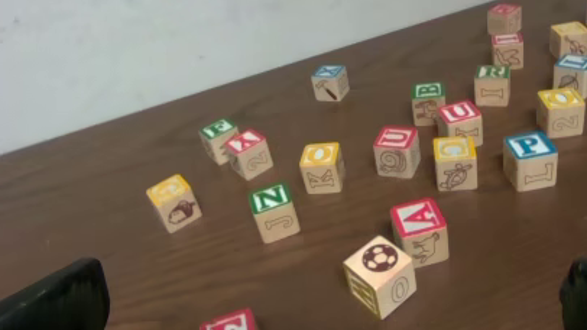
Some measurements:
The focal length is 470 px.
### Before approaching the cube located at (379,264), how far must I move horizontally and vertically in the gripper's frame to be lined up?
Right: 29 millimeters, then down: 126 millimeters

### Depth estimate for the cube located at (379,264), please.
277 millimeters

